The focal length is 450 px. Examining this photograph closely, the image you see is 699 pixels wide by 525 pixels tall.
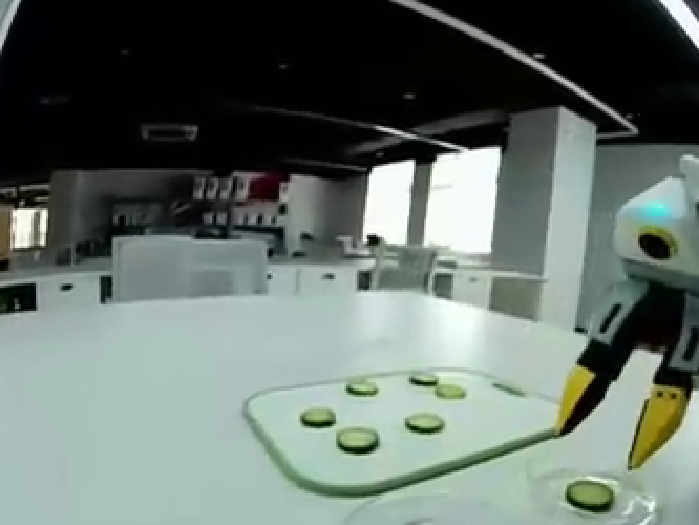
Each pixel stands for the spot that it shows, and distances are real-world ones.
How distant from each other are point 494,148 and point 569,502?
5.788 metres

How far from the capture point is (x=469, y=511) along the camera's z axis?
23.2 centimetres

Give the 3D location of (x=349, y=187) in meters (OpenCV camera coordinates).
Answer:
(-0.036, -1.117, 6.680)

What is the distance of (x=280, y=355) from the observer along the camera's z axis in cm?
59.0

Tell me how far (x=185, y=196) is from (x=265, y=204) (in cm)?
119.5

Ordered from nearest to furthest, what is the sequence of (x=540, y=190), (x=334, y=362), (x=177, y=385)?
(x=177, y=385) < (x=334, y=362) < (x=540, y=190)

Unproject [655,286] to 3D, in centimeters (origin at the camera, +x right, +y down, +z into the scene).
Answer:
(21.3, 0.9, 26.0)

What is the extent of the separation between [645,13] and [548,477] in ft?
11.339

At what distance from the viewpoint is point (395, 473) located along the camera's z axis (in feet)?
0.890

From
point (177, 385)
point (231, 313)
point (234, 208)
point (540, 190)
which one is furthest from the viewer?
point (234, 208)

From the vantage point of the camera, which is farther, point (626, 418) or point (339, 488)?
point (626, 418)

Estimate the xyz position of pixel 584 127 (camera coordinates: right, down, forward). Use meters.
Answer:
(2.500, -1.661, 4.393)

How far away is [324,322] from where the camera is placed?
860 millimetres

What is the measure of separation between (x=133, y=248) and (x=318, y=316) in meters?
0.637

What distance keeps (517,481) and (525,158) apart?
15.975 ft

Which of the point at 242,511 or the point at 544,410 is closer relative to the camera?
the point at 242,511

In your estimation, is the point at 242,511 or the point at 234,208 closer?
the point at 242,511

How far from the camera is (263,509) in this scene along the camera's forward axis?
0.236 meters

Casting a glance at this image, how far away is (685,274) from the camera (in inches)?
8.86

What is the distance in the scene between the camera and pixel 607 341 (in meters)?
0.264

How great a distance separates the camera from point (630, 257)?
259 millimetres

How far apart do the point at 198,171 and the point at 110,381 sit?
615.7 cm

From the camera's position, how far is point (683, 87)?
312.3 centimetres
